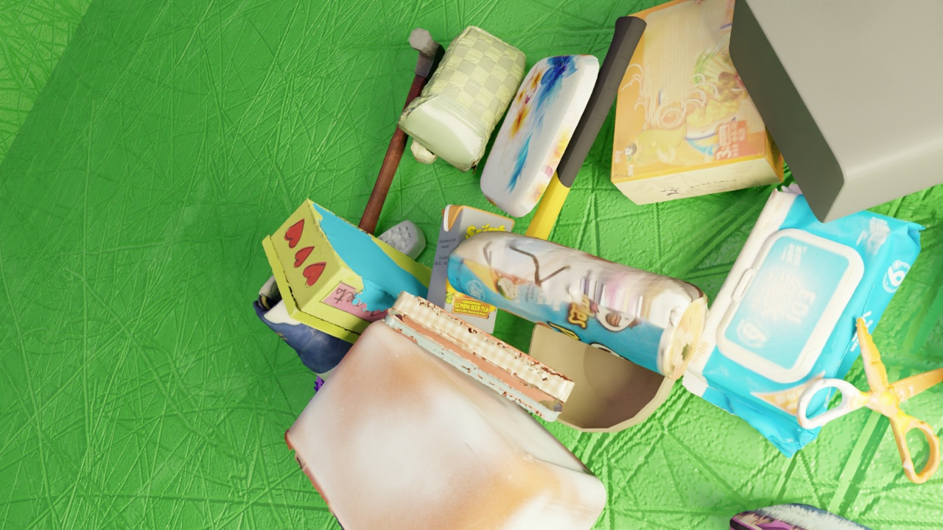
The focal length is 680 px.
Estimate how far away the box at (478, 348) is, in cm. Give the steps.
Opposite edges: (393, 304), (562, 403)
Physical size ≈ 18.0 cm
Size in pixels = √((562 − 393)² + (403 − 304)²) = 196 px
Distance from the camera = focal length × physical size / size in pixels = 680 × 18.0 / 196 = 62.4 cm
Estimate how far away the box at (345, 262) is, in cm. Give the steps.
Opposite edges: (287, 218), (426, 297)
Physical size ≈ 17.6 cm
Size in pixels = √((426 − 287)² + (297 − 218)²) = 160 px
Distance from the camera = focal length × physical size / size in pixels = 680 × 17.6 / 160 = 74.8 cm
